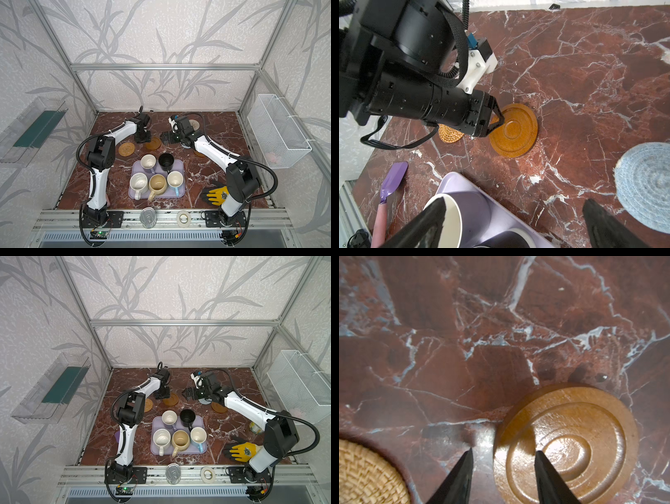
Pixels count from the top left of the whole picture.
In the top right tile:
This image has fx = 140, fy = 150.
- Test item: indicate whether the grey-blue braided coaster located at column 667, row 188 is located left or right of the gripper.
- Right.
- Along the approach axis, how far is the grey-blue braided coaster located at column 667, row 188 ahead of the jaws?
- 6.5 cm.
